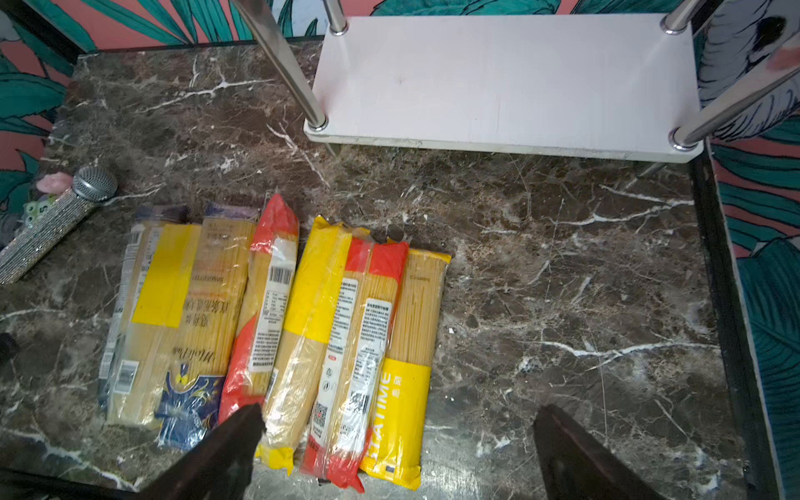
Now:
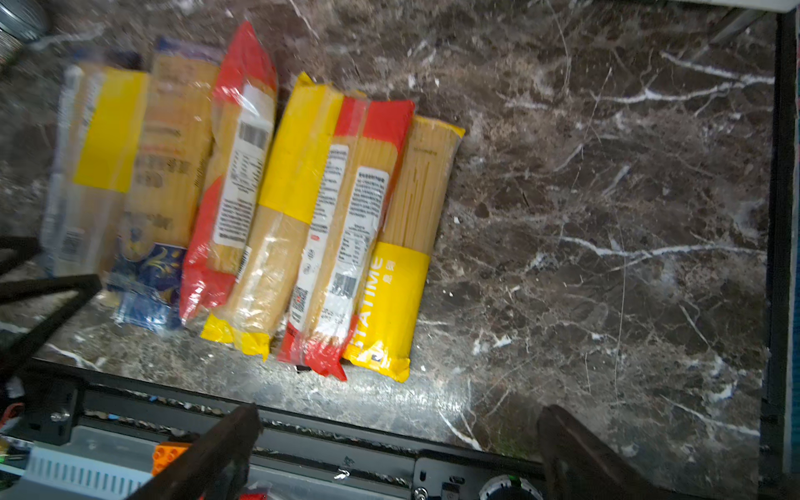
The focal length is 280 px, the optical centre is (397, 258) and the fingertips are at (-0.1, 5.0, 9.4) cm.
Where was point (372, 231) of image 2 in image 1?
[380, 352]
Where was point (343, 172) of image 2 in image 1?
[354, 302]
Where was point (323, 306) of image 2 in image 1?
[341, 422]
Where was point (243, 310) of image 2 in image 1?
[271, 428]
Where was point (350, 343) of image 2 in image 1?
[366, 455]
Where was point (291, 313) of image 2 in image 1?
[312, 427]
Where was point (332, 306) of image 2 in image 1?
[349, 422]
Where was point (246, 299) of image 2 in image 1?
[273, 417]
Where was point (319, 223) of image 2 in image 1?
[335, 344]
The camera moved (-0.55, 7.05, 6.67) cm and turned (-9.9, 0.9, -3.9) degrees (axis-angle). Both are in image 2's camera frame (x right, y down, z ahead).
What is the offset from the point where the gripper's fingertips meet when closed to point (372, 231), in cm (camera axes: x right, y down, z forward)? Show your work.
In image 1: (380, 352)
Lens distortion: small, but non-square pixels can throw off triangulation
Depth ≈ 28.4 cm
Right of the camera = (x − centre x) × depth / focal length = (372 − 397) × 28.4 / 280 = -2.5 cm
Down from the camera = (y − centre y) × depth / focal length = (231 − 258) × 28.4 / 280 = -2.7 cm
Offset = (right, down, depth) − fingertips = (-2.5, -2.7, 28.4) − (-0.1, 5.0, 9.4) = (-2.4, -7.7, 19.0) cm
Would the fingertips close on that exact spot? no
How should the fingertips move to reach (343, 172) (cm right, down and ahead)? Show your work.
In image 1: (354, 302)
Lens distortion: small, but non-square pixels can throw off triangulation
Depth ≈ 29.5 cm
Right of the camera ≈ -5.7 cm
Down from the camera ≈ -8.5 cm
Offset = (right, down, depth) − fingertips = (-5.7, -8.5, 29.5) − (-0.1, 5.0, 9.4) = (-5.6, -13.5, 20.1) cm
Would the fingertips close on that exact spot? no
